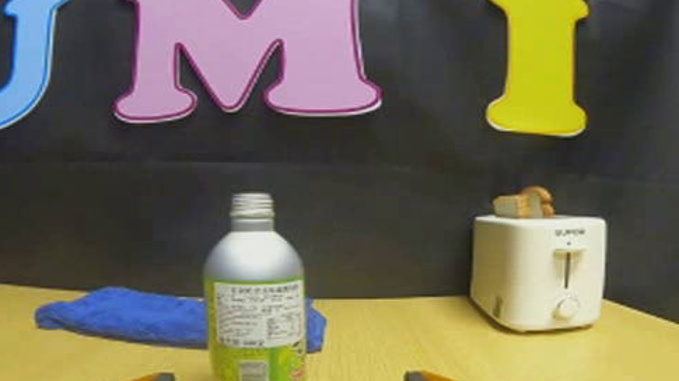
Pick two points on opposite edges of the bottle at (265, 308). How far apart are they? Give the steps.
Physical span ≈ 6.5 cm
Edge pixels: (206, 311), (308, 306)
Span in pixels = √((308 − 206)² + (311 − 306)²) = 102 px
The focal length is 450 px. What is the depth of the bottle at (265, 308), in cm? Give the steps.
Distance from the camera = focal length × physical span ÷ span in pixels = 450 × 6.5 ÷ 102 = 28.7 cm
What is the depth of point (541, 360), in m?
0.380
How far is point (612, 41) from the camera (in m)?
0.527
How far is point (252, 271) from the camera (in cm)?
26.5
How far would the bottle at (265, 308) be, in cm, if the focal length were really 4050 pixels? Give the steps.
Distance from the camera = focal length × physical span ÷ span in pixels = 4050 × 6.5 ÷ 102 = 258.1 cm
